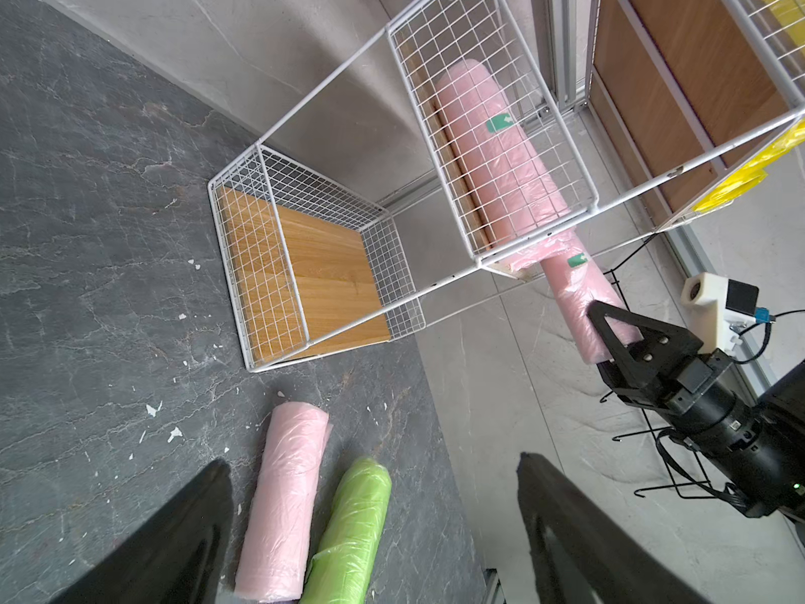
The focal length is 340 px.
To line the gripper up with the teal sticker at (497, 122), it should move 85 mm to the right and 79 mm up.
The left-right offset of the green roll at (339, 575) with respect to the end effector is 32 mm to the left.
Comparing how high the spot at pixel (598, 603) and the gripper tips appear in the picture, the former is lower.
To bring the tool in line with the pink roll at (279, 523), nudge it left.
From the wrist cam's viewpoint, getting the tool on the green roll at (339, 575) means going down.
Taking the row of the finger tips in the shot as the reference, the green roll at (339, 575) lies below it.
